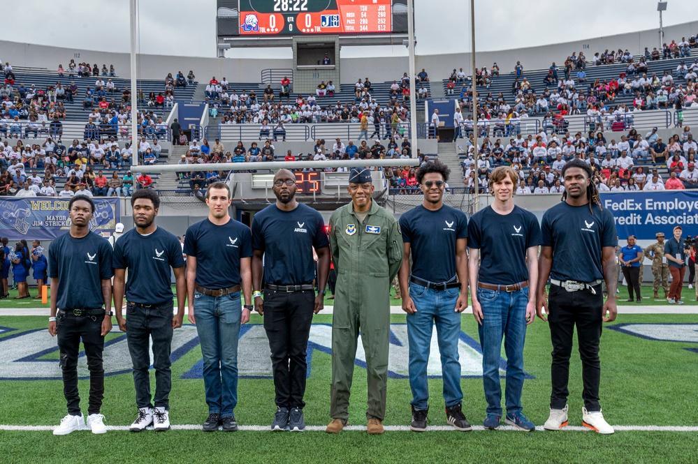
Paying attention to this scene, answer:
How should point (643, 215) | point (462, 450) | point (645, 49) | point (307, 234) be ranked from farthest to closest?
point (645, 49) → point (643, 215) → point (307, 234) → point (462, 450)

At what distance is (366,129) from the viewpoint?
2634 centimetres

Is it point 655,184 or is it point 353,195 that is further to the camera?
point 655,184

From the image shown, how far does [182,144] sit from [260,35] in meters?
7.57

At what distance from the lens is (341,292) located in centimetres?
450

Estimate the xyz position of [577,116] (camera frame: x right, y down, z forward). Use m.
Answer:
(10.01, -5.08, 26.67)

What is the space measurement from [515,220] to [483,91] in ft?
94.9

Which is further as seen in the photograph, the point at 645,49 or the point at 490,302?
the point at 645,49

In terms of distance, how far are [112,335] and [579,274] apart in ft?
21.5

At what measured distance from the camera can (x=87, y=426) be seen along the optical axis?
177 inches

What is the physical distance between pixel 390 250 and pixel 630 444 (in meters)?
2.07

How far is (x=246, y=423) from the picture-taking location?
4555 millimetres

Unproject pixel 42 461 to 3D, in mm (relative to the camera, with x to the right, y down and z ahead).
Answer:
(-1894, 1423, 3770)

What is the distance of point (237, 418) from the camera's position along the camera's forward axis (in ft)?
15.4

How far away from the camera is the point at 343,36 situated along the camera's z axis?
30.8m

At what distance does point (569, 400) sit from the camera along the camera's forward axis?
5.09 m

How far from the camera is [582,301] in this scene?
4.39 metres

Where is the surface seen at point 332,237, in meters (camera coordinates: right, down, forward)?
(-0.13, 0.04, 4.66)

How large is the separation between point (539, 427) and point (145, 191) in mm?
3446

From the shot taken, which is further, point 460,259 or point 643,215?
point 643,215

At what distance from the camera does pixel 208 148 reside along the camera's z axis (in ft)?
81.4

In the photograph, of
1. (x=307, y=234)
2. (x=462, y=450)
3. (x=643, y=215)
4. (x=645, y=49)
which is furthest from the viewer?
(x=645, y=49)

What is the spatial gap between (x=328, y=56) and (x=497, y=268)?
29.8 meters
